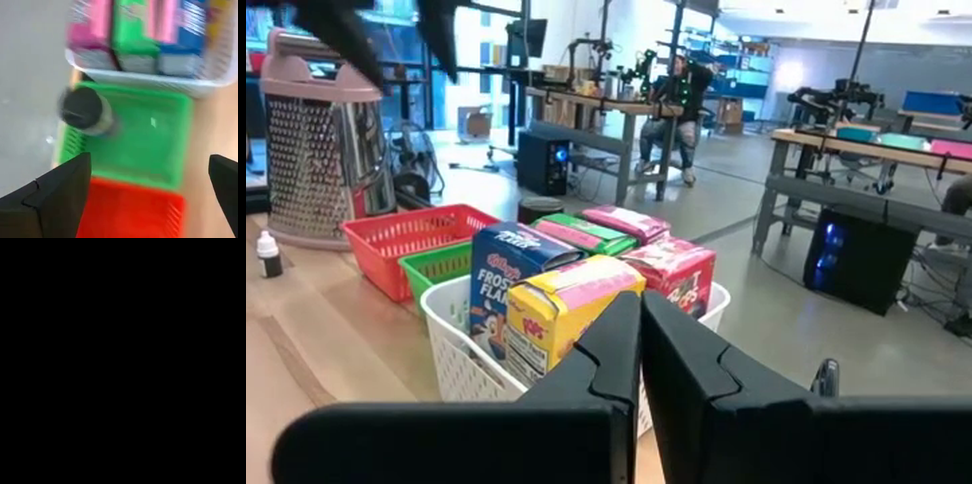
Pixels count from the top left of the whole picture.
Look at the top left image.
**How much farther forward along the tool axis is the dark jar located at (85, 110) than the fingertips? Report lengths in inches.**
4.6 inches.

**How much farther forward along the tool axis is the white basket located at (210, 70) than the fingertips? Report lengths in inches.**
7.5 inches.

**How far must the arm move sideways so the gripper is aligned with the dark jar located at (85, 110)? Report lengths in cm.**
5.7 centimetres to the left.

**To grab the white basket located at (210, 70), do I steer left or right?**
Right.

